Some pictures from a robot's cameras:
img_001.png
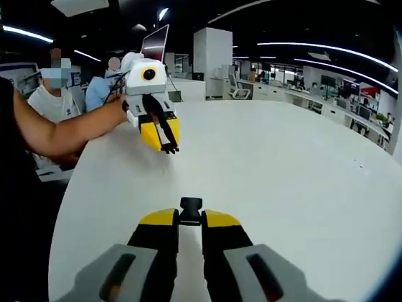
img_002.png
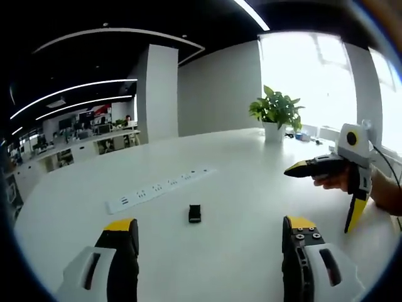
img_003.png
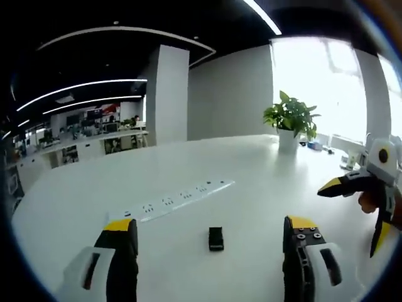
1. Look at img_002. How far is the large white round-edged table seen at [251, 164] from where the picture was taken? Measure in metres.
I'd estimate 0.44 m.
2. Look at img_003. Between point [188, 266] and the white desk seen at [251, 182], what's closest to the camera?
It looks like point [188, 266] is nearer.
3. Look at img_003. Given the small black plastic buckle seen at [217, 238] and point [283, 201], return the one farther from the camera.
Point [283, 201] sits farther back.
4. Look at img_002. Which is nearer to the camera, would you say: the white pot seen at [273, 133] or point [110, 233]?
That would be point [110, 233].
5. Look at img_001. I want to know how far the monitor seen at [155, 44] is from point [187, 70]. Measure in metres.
Looks like 5.19 m.
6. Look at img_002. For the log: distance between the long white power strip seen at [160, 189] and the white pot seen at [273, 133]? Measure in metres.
About 0.73 m apart.
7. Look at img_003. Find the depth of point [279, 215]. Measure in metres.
Roughly 0.21 m.
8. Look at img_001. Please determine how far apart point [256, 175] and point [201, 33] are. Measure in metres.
roughly 5.40 m
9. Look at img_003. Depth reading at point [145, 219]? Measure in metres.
Point [145, 219] sits about 0.20 m away.
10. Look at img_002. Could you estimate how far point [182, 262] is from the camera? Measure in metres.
It's about 0.13 m away.
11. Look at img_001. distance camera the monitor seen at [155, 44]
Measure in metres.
Close to 0.69 m.
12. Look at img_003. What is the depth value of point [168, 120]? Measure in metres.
Roughly 2.10 m from the viewpoint.
